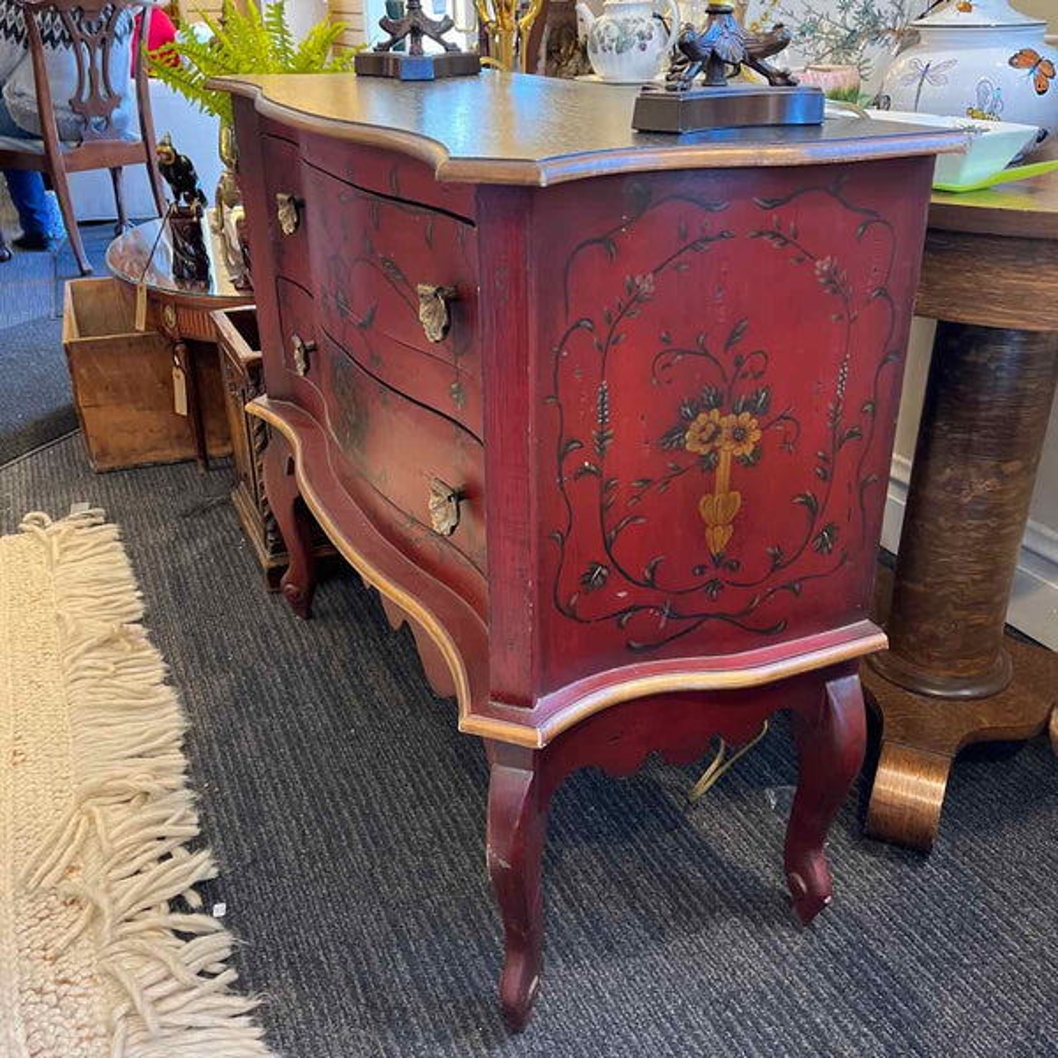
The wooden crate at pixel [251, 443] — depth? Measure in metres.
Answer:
2.57 m
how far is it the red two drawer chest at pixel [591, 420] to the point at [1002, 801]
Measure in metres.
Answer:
0.93 m
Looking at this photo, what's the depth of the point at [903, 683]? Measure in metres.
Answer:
2.13 m
